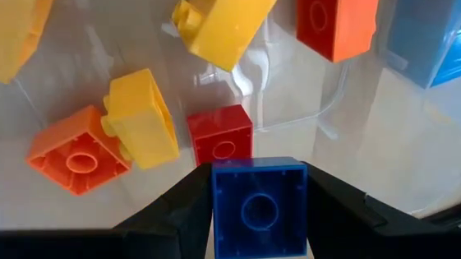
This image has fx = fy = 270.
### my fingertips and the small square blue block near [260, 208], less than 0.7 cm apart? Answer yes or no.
No.

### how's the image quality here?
it's a bit soft and low-res, with bright glare in places and the gripper area looking quite dark.

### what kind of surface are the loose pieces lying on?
they're on a smooth, shiny pale grey surface that shows some reflections.

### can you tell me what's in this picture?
a dark gripper at the bottom of the view has a blue toy brick between its jaws, with yellow, red, orange and blue bricks scattered around on a pale surface.

